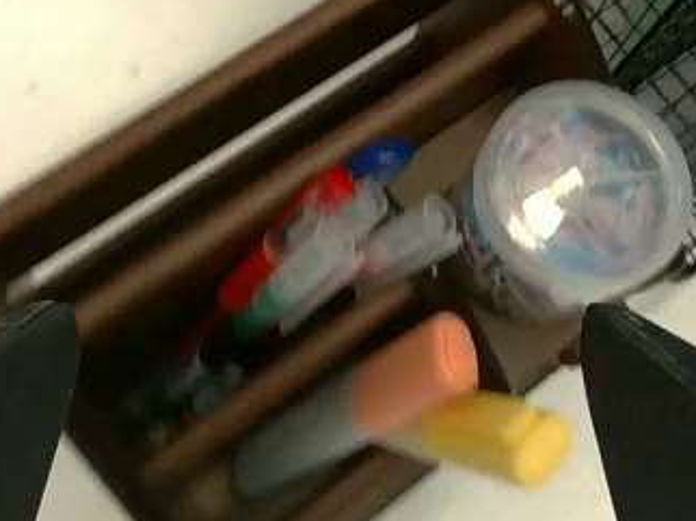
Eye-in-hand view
Operator: Please state how far the yellow highlighter @ (x=502, y=439) has to travel left/right, up/down and forward/back, in directions relative to the camera, to get to the orange highlighter @ (x=407, y=375). Report lengths in inches.
Robot: 1.0 in left, 0.6 in up, 0.5 in forward
Operator: From the camera's view, compared with the organizer @ (x=247, y=87), is the yellow highlighter @ (x=502, y=439) right or left?
Robot: Right
Operator: To reach the organizer @ (x=247, y=87) in this image, which way should the yellow highlighter @ (x=502, y=439) go vertically?
Robot: Up
Operator: Based on the photo, is the yellow highlighter @ (x=502, y=439) narrow enough to grip with fingers that open to 2 in?
Robot: Yes
